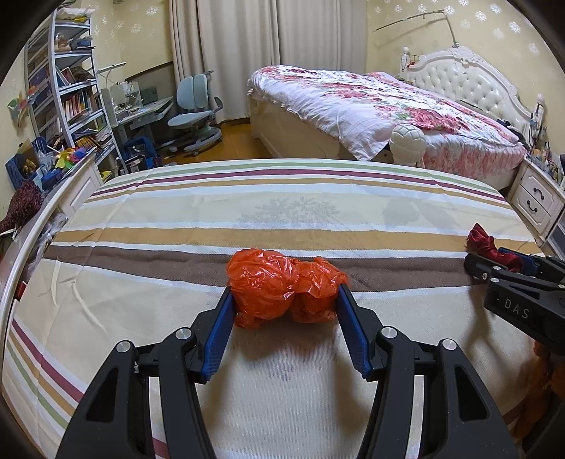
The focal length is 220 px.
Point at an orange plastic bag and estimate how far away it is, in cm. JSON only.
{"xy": [263, 278], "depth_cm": 10.4}
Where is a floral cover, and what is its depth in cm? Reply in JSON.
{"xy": [360, 110], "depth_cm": 50.3}
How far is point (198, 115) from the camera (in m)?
1.697
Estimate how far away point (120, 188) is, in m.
0.276
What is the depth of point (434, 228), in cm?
17.8
